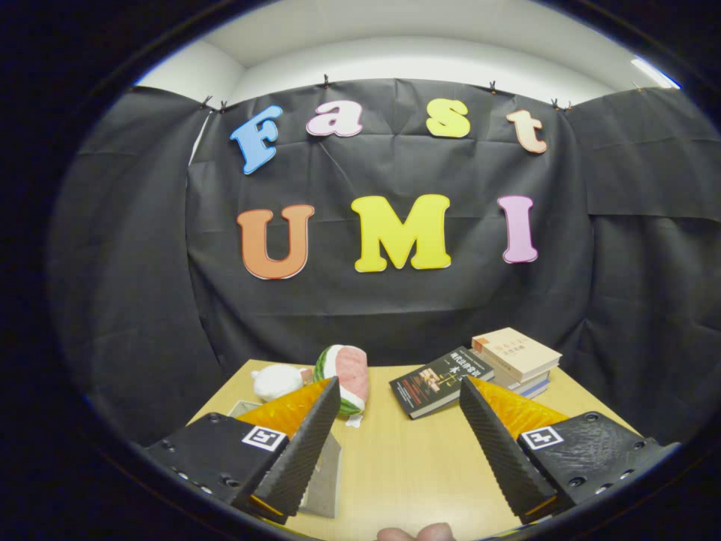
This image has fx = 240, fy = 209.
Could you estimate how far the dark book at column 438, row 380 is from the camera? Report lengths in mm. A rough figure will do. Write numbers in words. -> Five hundred fifty-one millimetres
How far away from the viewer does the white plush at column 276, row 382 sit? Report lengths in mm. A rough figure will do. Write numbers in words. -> Five hundred sixty-one millimetres
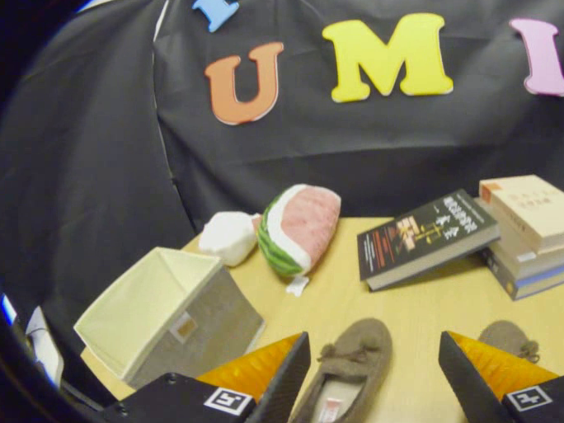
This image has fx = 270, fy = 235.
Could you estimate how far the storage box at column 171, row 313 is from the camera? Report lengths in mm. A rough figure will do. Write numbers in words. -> Two hundred eighty-two millimetres
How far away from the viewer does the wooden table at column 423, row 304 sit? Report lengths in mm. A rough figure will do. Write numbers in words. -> Three hundred fifty-nine millimetres
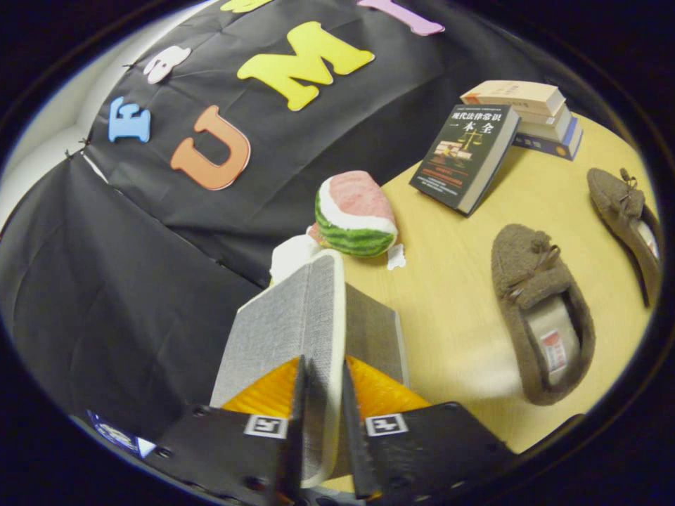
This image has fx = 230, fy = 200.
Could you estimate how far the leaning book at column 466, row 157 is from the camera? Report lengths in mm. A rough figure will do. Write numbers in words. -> Three hundred twenty millimetres
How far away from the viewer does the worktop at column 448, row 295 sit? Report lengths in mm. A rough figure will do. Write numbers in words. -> Two hundred seventy-eight millimetres
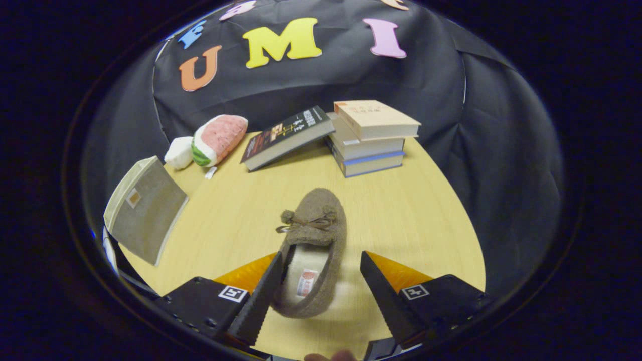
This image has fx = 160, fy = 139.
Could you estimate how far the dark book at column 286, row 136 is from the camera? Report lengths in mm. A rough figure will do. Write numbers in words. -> Three hundred sixty-eight millimetres
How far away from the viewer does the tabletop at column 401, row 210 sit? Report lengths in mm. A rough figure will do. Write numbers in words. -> Two hundred sixty-six millimetres
